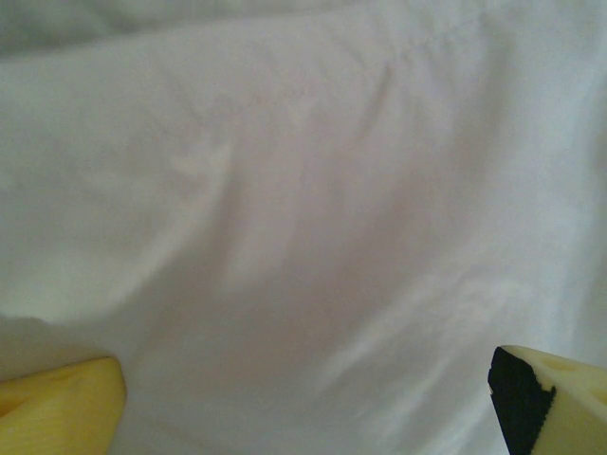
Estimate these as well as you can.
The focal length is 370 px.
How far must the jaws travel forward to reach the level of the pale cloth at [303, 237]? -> 35mm along the approach axis.
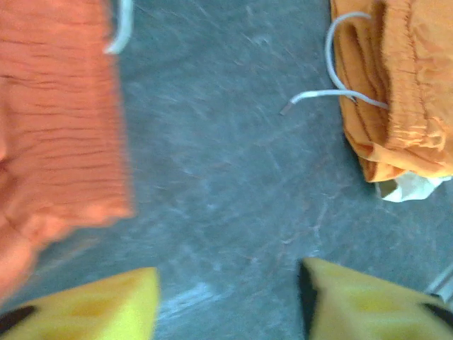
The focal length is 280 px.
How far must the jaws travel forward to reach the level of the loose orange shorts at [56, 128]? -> 78mm along the approach axis.
